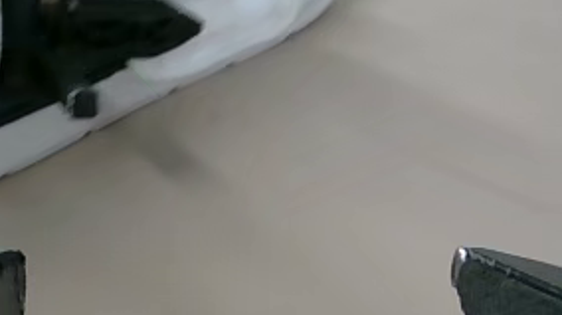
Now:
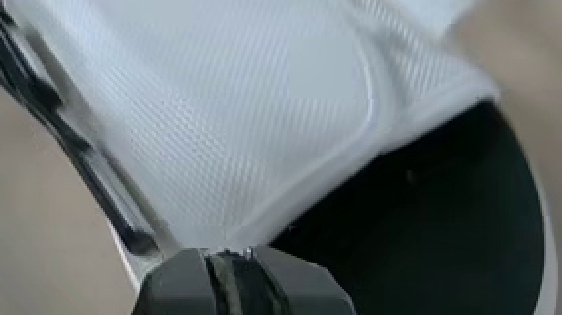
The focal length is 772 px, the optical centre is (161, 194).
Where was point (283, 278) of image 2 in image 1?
on the gripper
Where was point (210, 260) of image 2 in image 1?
on the gripper
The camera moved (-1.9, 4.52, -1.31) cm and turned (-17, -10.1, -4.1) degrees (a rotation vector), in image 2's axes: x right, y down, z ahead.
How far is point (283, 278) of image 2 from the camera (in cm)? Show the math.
Same point in image 1: it moves with the camera, so can't triangulate
Estimated depth: about 7.7 cm
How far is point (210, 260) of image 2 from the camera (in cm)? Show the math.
Same point in image 1: it moves with the camera, so can't triangulate
Estimated depth: about 8.0 cm
